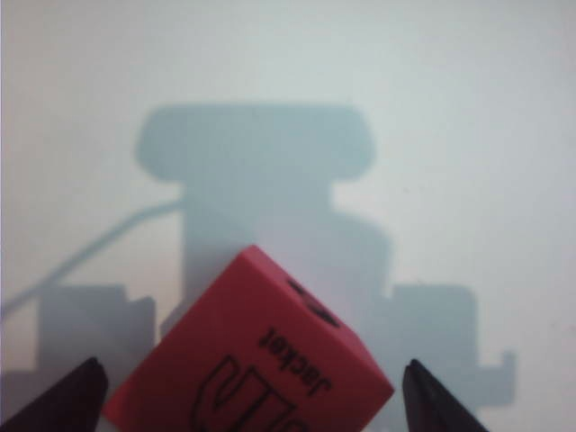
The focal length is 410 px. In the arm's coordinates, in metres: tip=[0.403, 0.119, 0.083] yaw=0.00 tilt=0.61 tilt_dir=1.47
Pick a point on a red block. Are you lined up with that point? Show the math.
Red block: at (253, 342)
Spot straight below the gripper: (255, 371)
Offset right in the picture ≈ -0.001 m
Offset up in the picture ≈ 0.007 m
Picture right, in the arm's axes = (cos(yaw), sin(yaw)) = (cos(0.00), sin(0.00)) = (1.000, 0.000)
Picture up, in the arm's axes = (-sin(yaw), cos(yaw)) = (0.000, 1.000)
Move = offset right · picture right + offset up · picture up = -0.001 · (1.000, 0.000) + 0.007 · (0.000, 1.000) = (-0.001, 0.007) m
Target = tip + move = (0.403, 0.119) + (-0.001, 0.007) = (0.402, 0.126) m
Distance to move = √((-0.001)² + 0.007²) = 0.007 m
Lined up (within 0.02 m)? 0.007 < 0.02, so yes
